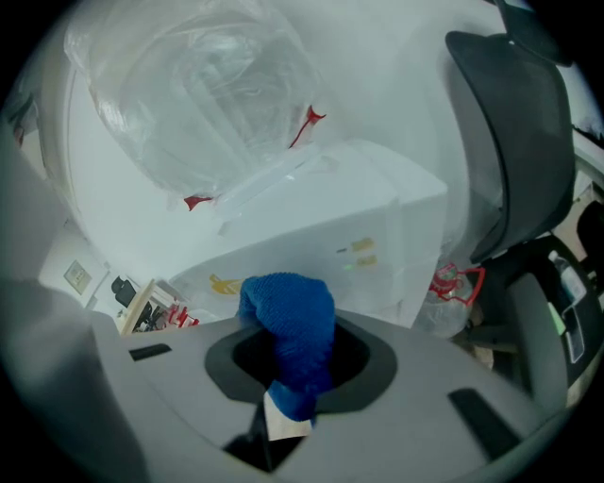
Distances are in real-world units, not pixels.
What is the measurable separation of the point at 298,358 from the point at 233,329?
1.49 inches

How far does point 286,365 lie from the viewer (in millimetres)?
61

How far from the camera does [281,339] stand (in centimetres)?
6.7

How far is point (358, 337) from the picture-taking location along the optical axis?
0.203 ft

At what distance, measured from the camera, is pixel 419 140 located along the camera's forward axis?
21.0 centimetres

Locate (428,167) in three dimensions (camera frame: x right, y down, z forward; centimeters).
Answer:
(28.3, -16.1, 23.9)

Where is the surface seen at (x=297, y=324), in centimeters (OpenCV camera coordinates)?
(-0.3, 4.5, 6.8)

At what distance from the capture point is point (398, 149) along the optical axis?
0.232 meters

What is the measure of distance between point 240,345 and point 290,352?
26 millimetres

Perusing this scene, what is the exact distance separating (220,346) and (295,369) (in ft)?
0.131

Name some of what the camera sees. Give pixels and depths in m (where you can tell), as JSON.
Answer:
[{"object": "blue cloth", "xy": [287, 324], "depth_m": 0.068}, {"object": "water dispenser", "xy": [316, 237]}]

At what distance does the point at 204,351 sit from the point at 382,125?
1.214 ft

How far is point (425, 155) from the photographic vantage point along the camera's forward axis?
8.88 inches

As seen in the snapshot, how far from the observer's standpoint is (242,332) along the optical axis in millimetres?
63

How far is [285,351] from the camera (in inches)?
2.51
